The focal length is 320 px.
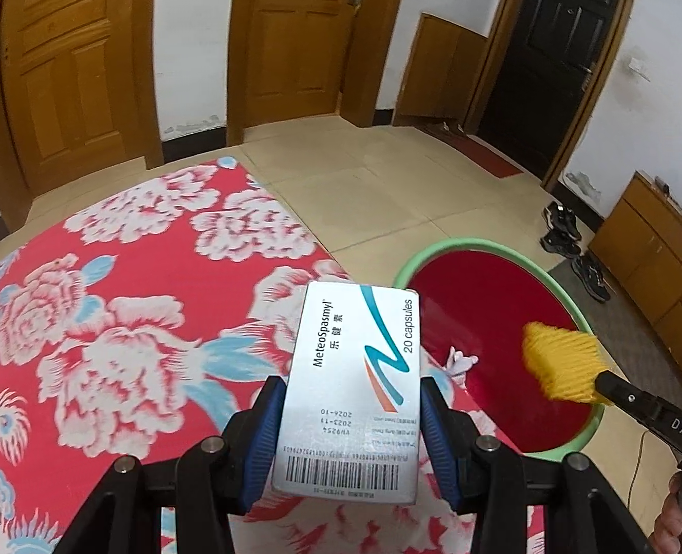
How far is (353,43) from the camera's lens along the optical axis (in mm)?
1688

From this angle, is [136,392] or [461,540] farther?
[136,392]

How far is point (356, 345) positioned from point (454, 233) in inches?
49.66

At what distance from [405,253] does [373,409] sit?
3.476 feet

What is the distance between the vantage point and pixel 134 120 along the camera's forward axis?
4.100 feet

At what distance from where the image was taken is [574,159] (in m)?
1.632

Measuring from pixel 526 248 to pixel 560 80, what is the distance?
1.522m

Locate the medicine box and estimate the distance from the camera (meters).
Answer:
(353,395), 0.106 meters

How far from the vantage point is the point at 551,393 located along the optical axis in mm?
180

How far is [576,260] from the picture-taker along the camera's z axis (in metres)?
1.247

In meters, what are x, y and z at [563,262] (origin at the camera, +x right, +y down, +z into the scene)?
(1.080, -0.094, 1.266)

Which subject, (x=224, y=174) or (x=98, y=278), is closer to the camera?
(x=98, y=278)

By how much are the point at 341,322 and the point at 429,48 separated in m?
2.276

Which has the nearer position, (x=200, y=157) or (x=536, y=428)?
(x=536, y=428)

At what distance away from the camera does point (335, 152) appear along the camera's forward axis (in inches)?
64.20

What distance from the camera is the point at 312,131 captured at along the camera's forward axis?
1.802 m

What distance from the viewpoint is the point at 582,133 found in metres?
1.497

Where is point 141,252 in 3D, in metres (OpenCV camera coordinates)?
(-0.171, -0.025, 0.231)
